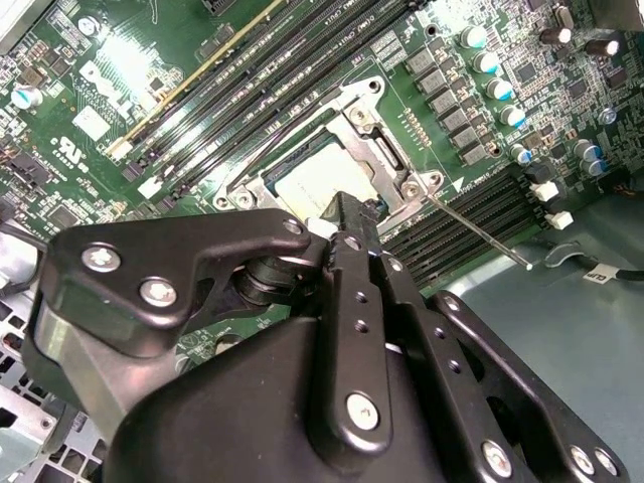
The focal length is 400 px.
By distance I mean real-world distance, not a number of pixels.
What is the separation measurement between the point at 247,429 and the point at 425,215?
0.561ft

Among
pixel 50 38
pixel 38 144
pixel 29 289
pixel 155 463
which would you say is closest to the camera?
pixel 155 463

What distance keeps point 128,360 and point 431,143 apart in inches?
6.51

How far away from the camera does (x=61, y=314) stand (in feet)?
0.23

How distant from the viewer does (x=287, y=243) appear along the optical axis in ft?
0.36

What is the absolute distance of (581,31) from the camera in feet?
0.56

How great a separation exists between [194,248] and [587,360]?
0.16 m

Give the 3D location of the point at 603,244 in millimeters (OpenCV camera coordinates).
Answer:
(137, 2, 191)

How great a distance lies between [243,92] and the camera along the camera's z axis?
17.7 cm

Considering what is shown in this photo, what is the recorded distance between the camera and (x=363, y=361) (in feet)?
0.24

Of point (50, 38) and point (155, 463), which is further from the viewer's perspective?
point (50, 38)

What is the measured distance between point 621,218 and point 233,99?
0.641 feet

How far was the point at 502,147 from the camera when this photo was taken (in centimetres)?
19.4

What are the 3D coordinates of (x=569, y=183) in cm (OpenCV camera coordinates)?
(12.8, -2.9, 20.4)

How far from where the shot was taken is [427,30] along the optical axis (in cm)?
16.8

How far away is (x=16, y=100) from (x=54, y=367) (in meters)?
0.15

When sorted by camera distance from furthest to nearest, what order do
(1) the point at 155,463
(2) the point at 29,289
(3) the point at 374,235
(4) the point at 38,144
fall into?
(2) the point at 29,289, (4) the point at 38,144, (3) the point at 374,235, (1) the point at 155,463

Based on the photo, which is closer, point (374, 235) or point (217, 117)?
point (374, 235)

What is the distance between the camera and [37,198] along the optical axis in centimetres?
20.4

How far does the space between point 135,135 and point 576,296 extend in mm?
210

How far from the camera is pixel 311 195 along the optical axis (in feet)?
0.65

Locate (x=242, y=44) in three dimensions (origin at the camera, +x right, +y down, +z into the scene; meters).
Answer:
(-0.033, -0.083, 0.168)

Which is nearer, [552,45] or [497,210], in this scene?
[552,45]
